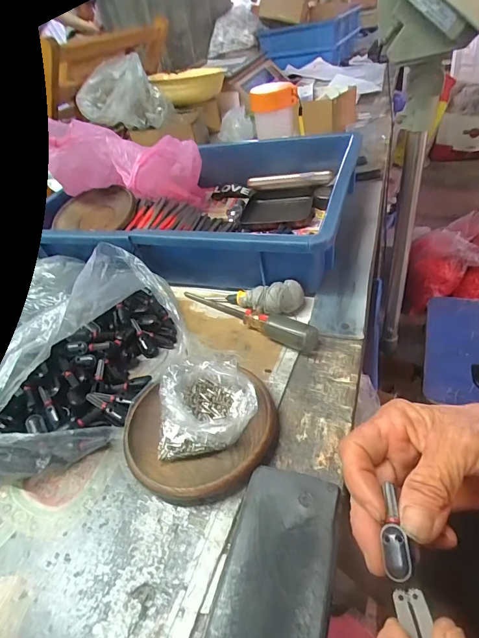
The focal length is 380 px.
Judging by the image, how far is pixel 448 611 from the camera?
0.26m

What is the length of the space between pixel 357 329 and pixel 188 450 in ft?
0.61

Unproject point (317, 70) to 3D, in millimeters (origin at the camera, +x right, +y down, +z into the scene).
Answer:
(253, -804, 1223)

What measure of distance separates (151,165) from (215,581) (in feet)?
1.42

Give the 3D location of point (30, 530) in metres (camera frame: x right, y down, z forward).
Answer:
(-0.147, 0.148, 0.266)

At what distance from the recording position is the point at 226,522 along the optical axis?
0.24m

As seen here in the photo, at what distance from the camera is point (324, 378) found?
32.3cm

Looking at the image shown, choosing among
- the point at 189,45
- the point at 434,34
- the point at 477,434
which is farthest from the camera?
the point at 189,45

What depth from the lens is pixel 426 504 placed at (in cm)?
18.5

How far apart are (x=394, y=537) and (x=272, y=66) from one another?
1281mm

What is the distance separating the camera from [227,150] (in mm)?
599

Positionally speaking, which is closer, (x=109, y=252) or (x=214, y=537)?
(x=214, y=537)

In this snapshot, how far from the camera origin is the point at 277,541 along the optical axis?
0.23 metres

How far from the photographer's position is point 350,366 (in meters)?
0.33

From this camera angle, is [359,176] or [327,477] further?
[359,176]

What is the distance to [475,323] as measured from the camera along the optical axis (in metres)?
1.02

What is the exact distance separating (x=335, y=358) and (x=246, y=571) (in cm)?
18.4

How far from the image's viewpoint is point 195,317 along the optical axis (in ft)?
1.35

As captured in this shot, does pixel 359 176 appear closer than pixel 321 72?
Yes

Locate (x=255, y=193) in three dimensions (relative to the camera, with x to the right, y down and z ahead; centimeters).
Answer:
(2.4, -19.2, 57.8)

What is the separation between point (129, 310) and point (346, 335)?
22.2 cm

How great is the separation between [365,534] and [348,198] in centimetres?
44.7

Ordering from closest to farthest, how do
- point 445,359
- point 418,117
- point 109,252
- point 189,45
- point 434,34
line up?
1. point 109,252
2. point 434,34
3. point 418,117
4. point 445,359
5. point 189,45
